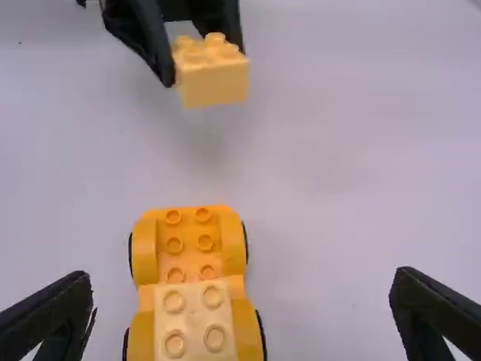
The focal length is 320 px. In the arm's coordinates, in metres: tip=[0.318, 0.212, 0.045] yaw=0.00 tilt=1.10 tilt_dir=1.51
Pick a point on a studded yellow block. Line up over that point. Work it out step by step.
Studded yellow block: pixel (212, 67)
Going straight down, the gripper lands at: (230, 320)
Offset right in the image ≈ -0.015 m
Offset up in the image ≈ 0.091 m
Image right, in the arm's axes = (cos(yaw), sin(yaw)) = (cos(0.00), sin(0.00)) = (1.000, 0.000)
Image up, in the arm's axes = (-sin(yaw), cos(yaw)) = (0.000, 1.000)
Move = offset right × image right + offset up × image up = -0.015 × (1.000, 0.000) + 0.091 × (0.000, 1.000) = (-0.015, 0.091) m
Goal = tip + move = (0.318, 0.212) + (-0.015, 0.091) = (0.303, 0.303) m
Distance to move = √((-0.015)² + 0.091²) = 0.092 m
Lined up before moving (within 0.02 m)? 0.092 ≥ 0.02, so no
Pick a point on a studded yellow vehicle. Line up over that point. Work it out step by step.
Studded yellow vehicle: pixel (196, 314)
Going straight down, the gripper lands at: (230, 320)
Offset right in the image ≈ -0.014 m
Offset up in the image ≈ 0.002 m
Image right, in the arm's axes = (cos(yaw), sin(yaw)) = (cos(0.00), sin(0.00)) = (1.000, 0.000)
Image up, in the arm's axes = (-sin(yaw), cos(yaw)) = (0.000, 1.000)
Move = offset right × image right + offset up × image up = -0.014 × (1.000, 0.000) + 0.002 × (0.000, 1.000) = (-0.014, 0.002) m
Goal = tip + move = (0.318, 0.212) + (-0.014, 0.002) = (0.304, 0.214) m
Distance to move = √((-0.014)² + 0.002²) = 0.014 m
Lined up before moving (within 0.02 m)? 0.014 < 0.02, so yes
